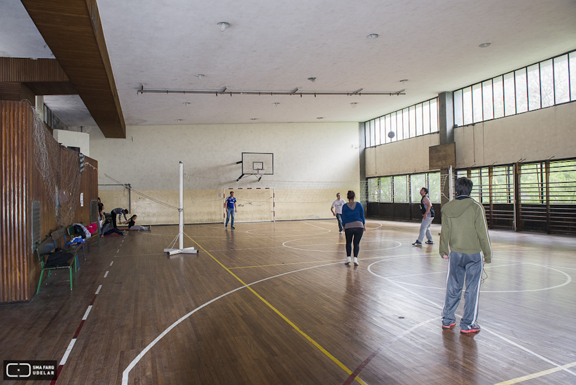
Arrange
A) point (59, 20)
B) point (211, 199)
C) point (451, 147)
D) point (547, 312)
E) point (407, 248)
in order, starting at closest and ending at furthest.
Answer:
1. point (547, 312)
2. point (59, 20)
3. point (407, 248)
4. point (451, 147)
5. point (211, 199)

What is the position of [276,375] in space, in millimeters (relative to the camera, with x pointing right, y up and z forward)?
(-93, -1517, 2904)

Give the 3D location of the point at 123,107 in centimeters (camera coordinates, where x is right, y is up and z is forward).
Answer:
(-667, 345, 1422)

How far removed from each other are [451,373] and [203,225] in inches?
636

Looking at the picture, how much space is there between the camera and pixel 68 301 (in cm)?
509

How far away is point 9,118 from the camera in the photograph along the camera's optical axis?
5.20 metres

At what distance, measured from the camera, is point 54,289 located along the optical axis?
5.79 m

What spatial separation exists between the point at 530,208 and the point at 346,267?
9.39 metres

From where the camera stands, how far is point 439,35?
29.1ft

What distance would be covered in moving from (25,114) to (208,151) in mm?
13348

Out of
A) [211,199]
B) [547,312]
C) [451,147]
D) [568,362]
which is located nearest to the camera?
[568,362]

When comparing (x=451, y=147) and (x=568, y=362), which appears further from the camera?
(x=451, y=147)

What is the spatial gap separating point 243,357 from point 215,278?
3.22 metres

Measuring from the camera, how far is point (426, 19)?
7984 millimetres

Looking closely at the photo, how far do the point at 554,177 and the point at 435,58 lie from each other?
5856 millimetres

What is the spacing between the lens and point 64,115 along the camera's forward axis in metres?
15.0

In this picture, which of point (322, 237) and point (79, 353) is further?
point (322, 237)

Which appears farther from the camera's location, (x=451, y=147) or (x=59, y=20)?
(x=451, y=147)

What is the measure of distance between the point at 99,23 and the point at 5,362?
646cm

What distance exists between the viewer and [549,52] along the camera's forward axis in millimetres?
10914

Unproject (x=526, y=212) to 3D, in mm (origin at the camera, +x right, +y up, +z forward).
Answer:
(8664, -735, 12750)

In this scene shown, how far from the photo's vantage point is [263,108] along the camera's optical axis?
15539 mm

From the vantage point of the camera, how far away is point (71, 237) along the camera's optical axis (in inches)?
350
